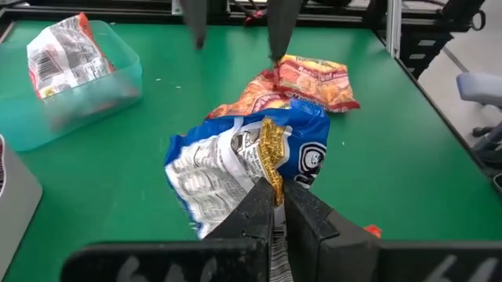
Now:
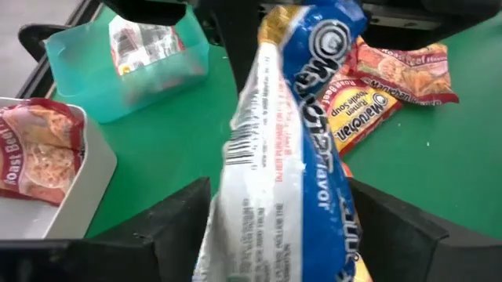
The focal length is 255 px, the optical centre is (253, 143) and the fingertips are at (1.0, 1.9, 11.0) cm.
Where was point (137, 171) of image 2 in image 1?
[66, 202]
